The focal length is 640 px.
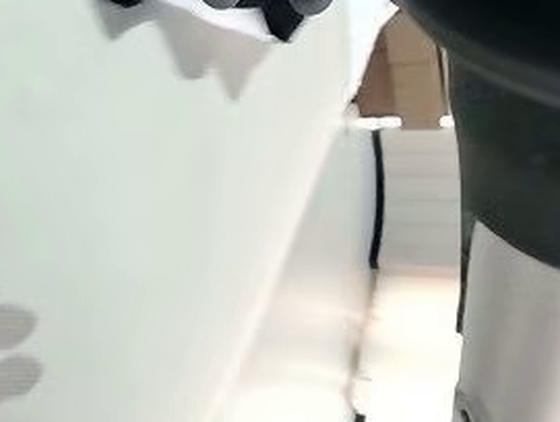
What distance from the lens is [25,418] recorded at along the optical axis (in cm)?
32.8

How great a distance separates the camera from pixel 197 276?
1.384ft

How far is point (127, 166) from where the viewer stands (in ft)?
1.12

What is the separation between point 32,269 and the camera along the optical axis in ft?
1.00

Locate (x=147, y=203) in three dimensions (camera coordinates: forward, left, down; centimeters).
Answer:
(36.2, 7.3, -0.4)

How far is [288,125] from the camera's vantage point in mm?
519

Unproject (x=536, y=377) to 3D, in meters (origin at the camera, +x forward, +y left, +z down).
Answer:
(0.099, -0.038, 0.024)

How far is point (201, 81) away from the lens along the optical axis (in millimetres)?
388

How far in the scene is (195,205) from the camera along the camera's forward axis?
40.4 cm

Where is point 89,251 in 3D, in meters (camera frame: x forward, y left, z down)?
(0.331, 0.096, 0.021)

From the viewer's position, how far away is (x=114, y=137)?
331 millimetres

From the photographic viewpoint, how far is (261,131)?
0.47 meters
